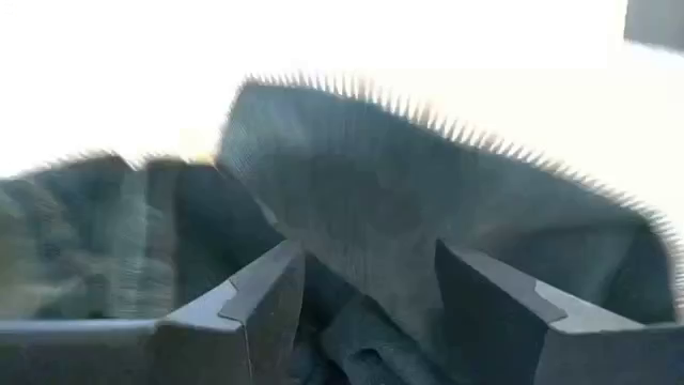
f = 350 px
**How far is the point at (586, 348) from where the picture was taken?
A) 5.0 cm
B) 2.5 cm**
A) 5.0 cm

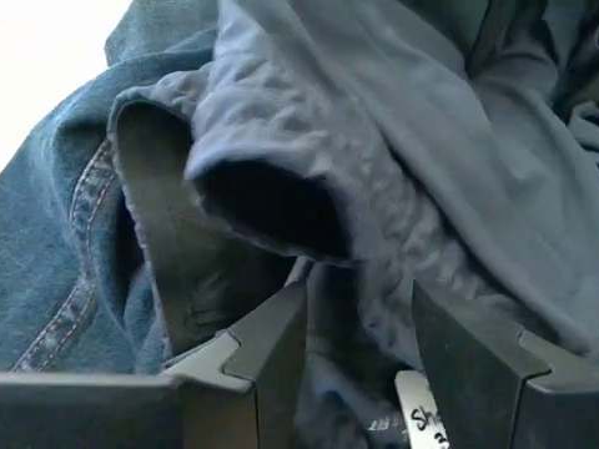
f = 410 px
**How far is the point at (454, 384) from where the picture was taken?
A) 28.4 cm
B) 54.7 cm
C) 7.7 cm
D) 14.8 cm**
C) 7.7 cm

